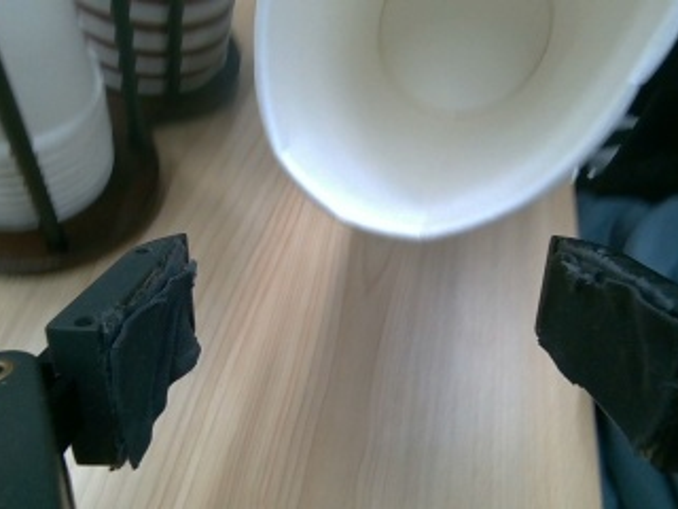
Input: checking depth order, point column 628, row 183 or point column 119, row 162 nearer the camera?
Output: point column 119, row 162
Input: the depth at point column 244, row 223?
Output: roughly 231 mm
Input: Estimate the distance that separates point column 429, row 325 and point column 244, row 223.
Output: roughly 106 mm
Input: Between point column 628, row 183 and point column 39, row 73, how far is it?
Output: roughly 370 mm
